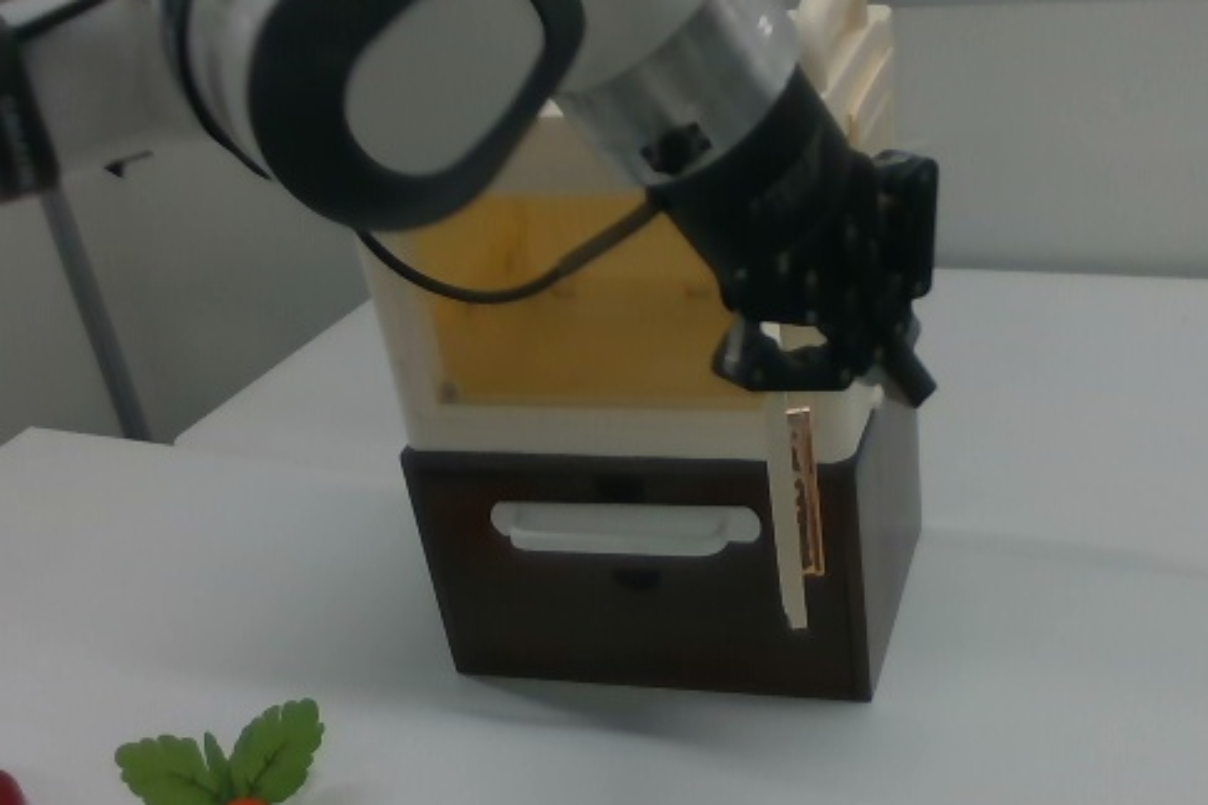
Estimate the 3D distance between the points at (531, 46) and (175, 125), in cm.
16.3
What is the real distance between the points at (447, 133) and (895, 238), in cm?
24.2
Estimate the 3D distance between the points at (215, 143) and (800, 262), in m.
0.231
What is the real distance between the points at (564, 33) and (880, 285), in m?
0.201
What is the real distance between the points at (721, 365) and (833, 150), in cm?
10.2
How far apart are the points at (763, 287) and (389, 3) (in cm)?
20.7
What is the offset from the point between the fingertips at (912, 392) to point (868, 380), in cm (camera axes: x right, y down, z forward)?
-2.3, -0.3, -1.8
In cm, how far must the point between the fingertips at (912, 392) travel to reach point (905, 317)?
4.7
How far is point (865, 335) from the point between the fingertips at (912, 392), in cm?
5.7
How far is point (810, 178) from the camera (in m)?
0.571
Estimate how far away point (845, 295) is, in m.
0.636
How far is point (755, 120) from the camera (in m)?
0.540
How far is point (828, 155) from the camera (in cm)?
57.5
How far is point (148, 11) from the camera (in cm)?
53.7
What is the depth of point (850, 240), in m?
0.615
